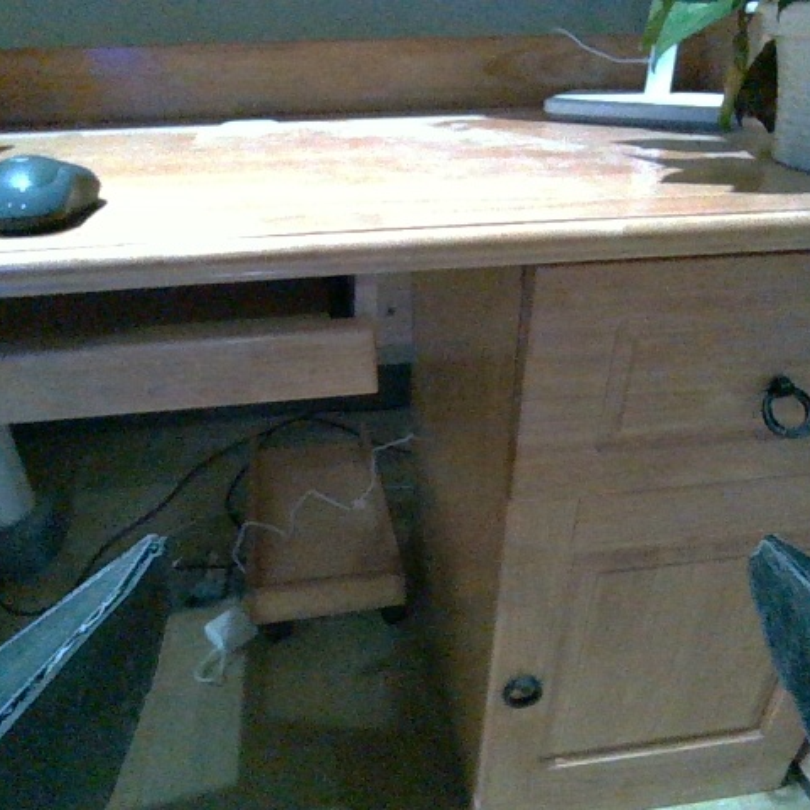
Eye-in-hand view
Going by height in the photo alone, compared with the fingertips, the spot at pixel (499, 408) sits higher.
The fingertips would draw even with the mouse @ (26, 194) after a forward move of 0.32m.
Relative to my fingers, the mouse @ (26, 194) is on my left.
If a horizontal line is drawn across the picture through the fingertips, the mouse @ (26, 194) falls above it.
